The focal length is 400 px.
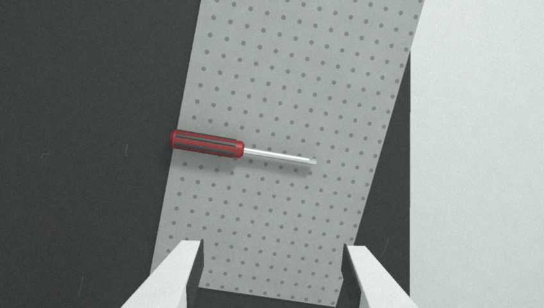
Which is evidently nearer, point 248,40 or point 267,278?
point 248,40

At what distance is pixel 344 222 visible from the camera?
485 mm

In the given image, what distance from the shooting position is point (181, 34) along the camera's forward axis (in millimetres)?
419

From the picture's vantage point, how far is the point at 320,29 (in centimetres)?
43.2

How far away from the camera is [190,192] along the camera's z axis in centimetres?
45.5

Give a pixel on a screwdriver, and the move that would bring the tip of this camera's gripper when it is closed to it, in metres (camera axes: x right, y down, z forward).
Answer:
(226, 147), offset (-0.050, -0.046, 0.278)

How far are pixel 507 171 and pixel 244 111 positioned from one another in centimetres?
145.1

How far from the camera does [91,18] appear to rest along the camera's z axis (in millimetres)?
406

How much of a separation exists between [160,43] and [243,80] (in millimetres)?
95

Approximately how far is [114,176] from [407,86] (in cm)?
35.1

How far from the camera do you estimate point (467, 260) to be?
5.268 feet

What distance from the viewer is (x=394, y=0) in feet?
1.423

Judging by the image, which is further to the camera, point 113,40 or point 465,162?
point 465,162

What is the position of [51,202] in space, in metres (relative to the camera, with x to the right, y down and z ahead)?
(-0.247, 0.054, 0.443)

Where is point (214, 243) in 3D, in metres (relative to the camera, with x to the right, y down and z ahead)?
(-0.069, 0.107, 0.472)

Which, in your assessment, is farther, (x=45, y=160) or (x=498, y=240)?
(x=498, y=240)

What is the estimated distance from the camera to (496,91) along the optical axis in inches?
57.46

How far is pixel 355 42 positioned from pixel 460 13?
1.158 metres
